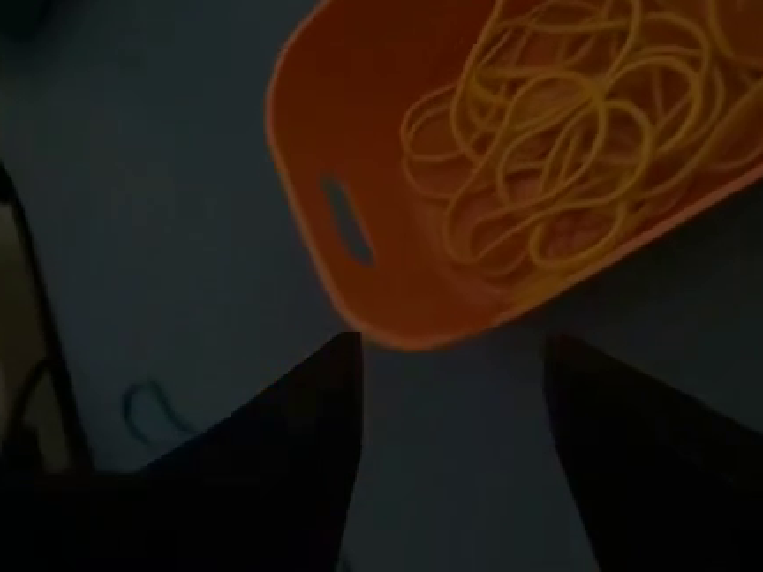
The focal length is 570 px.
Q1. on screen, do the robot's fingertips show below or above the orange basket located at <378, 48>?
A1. Below.

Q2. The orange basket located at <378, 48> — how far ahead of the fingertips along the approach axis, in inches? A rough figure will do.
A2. 4 in.

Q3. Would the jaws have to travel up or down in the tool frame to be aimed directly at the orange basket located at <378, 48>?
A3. Up.

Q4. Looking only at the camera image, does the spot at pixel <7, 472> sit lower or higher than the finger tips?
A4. Lower.

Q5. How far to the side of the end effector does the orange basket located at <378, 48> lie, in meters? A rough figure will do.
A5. Left 0.02 m.

